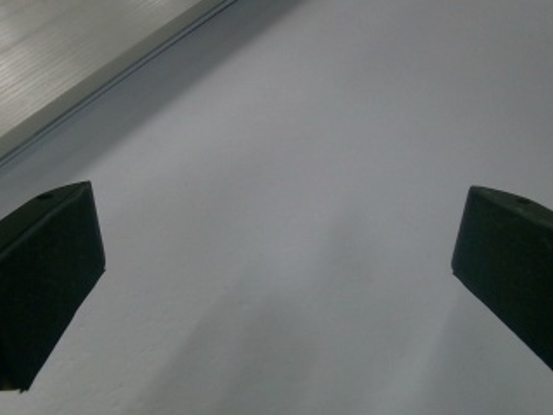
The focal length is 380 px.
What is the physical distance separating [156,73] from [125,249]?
4.67 inches

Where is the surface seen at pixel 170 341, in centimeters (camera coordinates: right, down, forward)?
(-3.9, 5.0, 13.6)

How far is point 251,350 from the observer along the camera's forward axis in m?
0.135

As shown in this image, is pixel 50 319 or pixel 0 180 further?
pixel 0 180

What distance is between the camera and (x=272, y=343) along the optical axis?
136 mm

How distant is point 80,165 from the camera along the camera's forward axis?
0.183 meters

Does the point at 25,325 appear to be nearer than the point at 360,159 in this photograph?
Yes

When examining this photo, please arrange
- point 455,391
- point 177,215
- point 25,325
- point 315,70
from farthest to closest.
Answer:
point 315,70 → point 177,215 → point 455,391 → point 25,325

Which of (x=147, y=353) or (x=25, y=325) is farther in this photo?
(x=147, y=353)

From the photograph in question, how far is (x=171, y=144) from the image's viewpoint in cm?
19.1

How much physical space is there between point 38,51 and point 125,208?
0.415ft

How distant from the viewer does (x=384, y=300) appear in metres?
0.145

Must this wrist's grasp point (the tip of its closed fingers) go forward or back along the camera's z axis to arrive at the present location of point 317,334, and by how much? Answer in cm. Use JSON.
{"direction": "forward", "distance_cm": 2.6}

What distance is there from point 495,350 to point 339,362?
5.5 cm

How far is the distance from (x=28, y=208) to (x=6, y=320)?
26 millimetres

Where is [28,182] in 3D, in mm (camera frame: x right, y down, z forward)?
(-123, -12, 177)

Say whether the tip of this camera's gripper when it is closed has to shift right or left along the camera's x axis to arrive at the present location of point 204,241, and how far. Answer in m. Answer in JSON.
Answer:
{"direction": "left", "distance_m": 0.033}

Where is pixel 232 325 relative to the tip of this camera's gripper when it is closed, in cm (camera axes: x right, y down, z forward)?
(-1.9, 4.2, 2.8)

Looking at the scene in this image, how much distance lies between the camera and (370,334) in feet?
0.454

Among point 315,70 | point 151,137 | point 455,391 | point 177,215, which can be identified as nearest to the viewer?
point 455,391

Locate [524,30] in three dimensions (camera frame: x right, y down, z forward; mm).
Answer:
(153, -109, 240)

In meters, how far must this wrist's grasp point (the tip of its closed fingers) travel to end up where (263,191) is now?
0.063

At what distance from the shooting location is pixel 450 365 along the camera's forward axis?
13.3cm

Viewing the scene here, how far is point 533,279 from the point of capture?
7.2 centimetres

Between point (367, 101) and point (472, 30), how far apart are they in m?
0.097

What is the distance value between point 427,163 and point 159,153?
0.131 metres

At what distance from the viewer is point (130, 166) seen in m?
0.183
